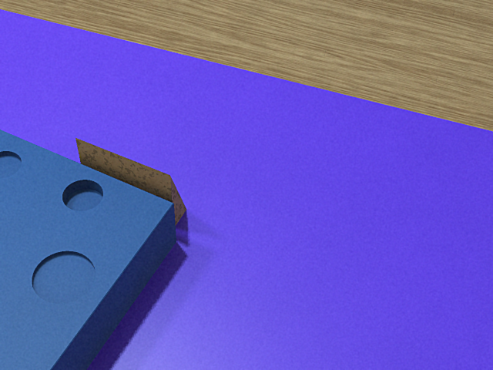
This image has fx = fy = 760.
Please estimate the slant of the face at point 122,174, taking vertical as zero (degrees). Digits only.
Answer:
0
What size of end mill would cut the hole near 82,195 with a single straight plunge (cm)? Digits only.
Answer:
2.6
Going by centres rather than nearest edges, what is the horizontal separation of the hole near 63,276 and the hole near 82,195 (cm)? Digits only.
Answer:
6.2
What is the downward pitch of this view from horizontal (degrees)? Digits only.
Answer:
50
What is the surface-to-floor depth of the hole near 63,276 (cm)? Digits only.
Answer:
0.3
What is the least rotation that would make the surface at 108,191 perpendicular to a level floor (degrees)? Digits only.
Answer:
90
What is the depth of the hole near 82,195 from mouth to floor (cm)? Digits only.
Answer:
0.9
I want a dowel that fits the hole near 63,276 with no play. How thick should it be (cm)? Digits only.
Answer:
3.7
